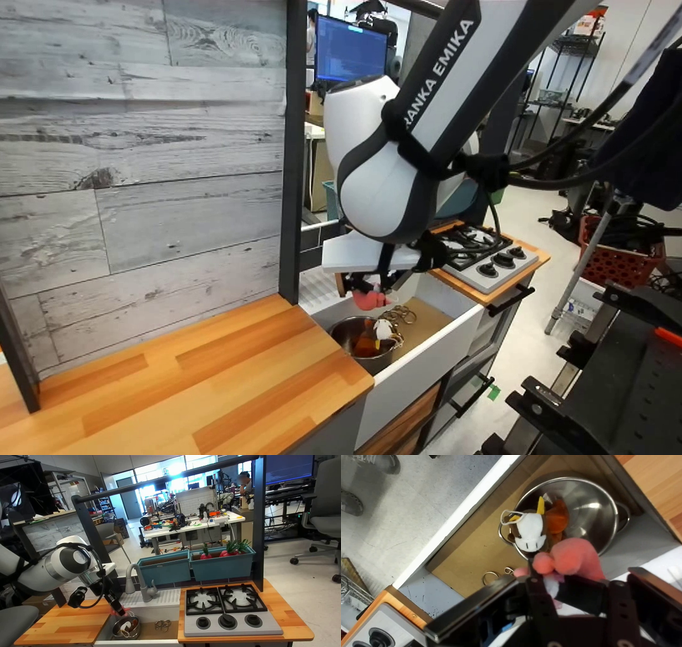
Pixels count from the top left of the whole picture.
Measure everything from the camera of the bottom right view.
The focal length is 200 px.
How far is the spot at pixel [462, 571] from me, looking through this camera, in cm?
35.4 centimetres
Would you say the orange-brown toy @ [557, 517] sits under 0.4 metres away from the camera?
Yes
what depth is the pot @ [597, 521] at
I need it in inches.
9.1 inches
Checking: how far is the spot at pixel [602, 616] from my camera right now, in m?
0.088 metres
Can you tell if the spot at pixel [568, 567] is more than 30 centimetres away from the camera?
No
